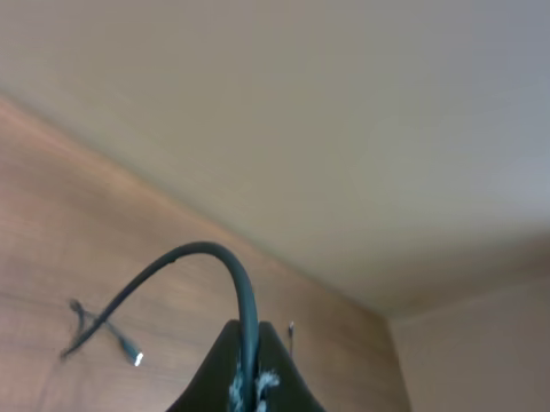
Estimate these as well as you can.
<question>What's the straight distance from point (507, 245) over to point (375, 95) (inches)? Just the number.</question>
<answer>21.4</answer>
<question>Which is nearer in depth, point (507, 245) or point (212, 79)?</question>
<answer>point (212, 79)</answer>
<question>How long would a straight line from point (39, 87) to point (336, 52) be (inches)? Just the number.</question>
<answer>14.4</answer>
